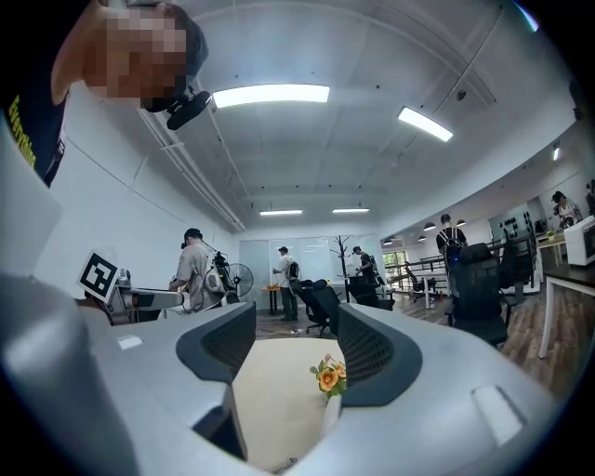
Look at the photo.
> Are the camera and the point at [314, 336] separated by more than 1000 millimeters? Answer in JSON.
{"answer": true}
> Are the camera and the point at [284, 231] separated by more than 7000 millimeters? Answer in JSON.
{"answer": false}
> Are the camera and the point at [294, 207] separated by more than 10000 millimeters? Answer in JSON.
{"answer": false}
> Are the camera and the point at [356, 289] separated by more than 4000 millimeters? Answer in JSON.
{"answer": false}
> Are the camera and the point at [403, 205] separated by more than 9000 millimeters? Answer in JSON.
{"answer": false}
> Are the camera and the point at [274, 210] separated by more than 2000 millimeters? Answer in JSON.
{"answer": true}
